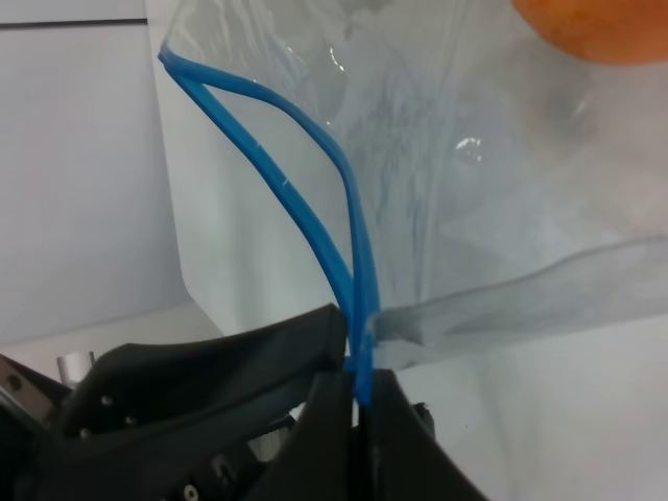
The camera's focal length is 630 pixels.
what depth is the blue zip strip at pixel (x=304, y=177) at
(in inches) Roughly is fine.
Around 17 inches.
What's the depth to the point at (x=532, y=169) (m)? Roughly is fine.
Around 0.26 meters.
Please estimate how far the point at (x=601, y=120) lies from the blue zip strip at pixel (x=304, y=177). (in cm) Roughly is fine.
Around 24 centimeters.
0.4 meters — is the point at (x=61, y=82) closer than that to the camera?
No.
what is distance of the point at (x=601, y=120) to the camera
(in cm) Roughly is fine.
Around 23 centimeters.
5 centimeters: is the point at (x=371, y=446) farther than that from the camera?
Yes.
